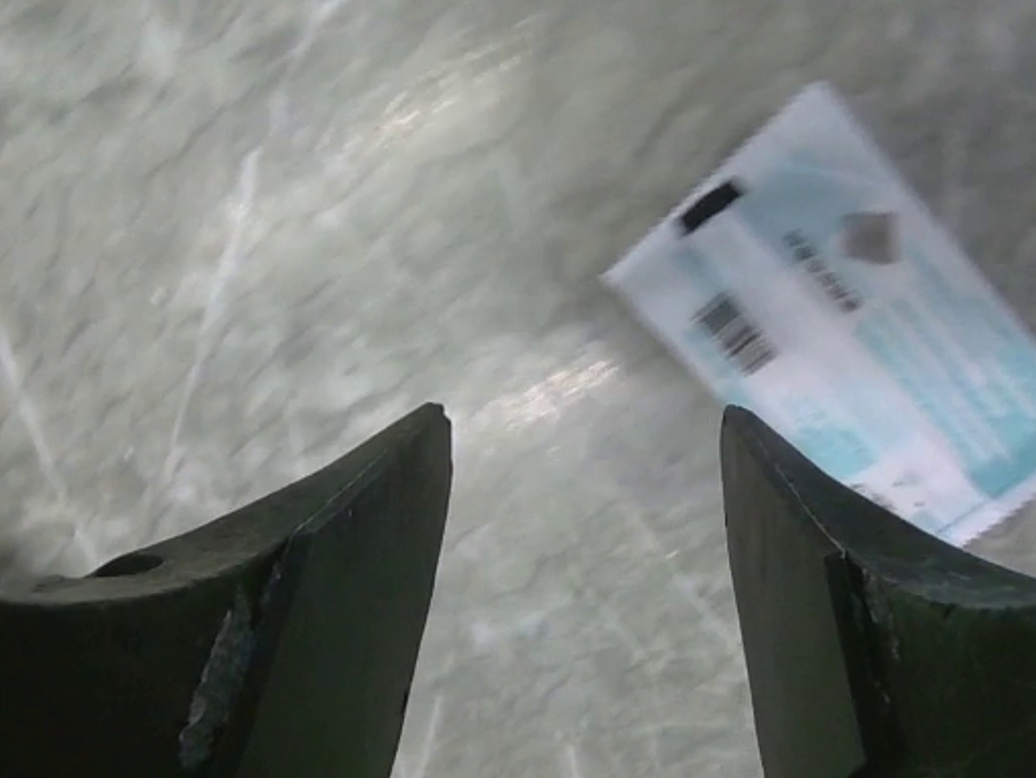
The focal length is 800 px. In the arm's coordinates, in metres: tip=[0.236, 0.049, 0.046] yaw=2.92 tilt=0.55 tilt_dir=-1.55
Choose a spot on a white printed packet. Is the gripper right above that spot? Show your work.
White printed packet: at (807, 287)
Spot straight below the gripper: (615, 350)
Offset right in the image ≈ 0.042 m
Offset up in the image ≈ 0.017 m
Image right, in the arm's axes = (cos(yaw), sin(yaw)) = (cos(2.92), sin(2.92)) = (-0.976, 0.220)
Image up, in the arm's axes = (-sin(yaw), cos(yaw)) = (-0.220, -0.976)
Move = offset right × image right + offset up × image up = 0.042 × (-0.976, 0.220) + 0.017 × (-0.220, -0.976) = (-0.045, -0.007) m
Target = tip + move = (0.236, 0.049) + (-0.045, -0.007) = (0.191, 0.042) m
Distance to move = √((-0.045)² + (-0.007)²) = 0.046 m
Lined up (within 0.02 m)? 0.046 ≥ 0.02, so no
